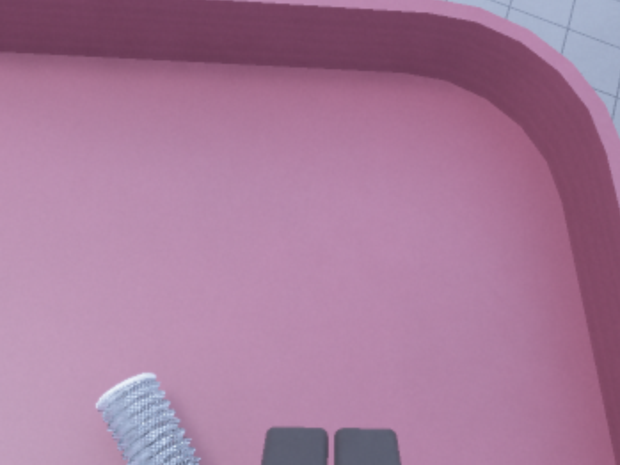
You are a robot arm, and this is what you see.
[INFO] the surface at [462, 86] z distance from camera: 20.8 cm
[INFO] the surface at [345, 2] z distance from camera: 18.6 cm
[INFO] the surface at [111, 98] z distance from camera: 19.1 cm
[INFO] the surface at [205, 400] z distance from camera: 16.5 cm
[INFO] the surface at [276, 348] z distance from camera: 17.2 cm
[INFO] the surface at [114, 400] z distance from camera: 15.0 cm
